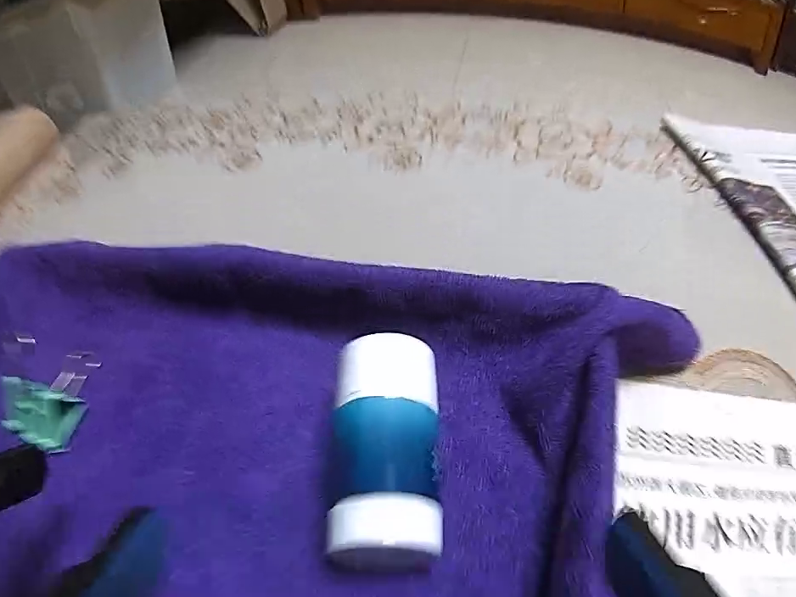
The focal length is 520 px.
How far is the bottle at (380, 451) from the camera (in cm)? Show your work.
True size ≈ 3.4 cm
Endpoints: (328, 451), (435, 451)
Apparent size = 435 - 328 = 107 px
Distance from the camera = focal length · true size / apparent size = 520 · 3.4 / 107 = 16.5 cm
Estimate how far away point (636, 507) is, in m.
0.18
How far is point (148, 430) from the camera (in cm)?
20.8
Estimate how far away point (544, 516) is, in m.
0.17
